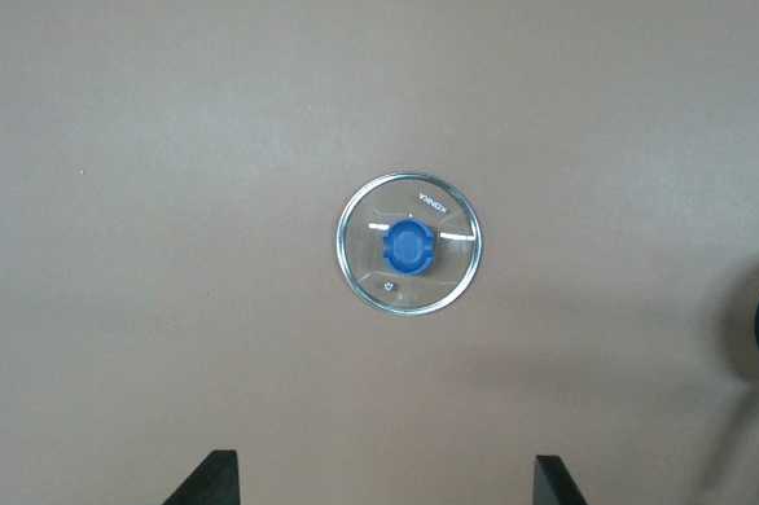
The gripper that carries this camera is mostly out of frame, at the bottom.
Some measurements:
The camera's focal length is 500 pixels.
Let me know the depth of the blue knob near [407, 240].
about 54.9cm
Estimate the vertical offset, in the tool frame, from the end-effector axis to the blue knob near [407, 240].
up: 8.7cm
